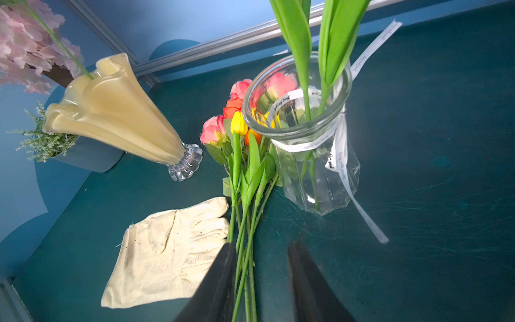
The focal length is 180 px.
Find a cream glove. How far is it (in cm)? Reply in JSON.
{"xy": [172, 245], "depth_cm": 33.6}
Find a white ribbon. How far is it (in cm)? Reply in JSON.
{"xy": [337, 130], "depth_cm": 16.7}
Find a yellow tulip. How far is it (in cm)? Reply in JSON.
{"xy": [238, 125], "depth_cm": 34.5}
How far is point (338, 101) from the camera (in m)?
0.136
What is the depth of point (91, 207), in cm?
51.3
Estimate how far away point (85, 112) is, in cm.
23.9
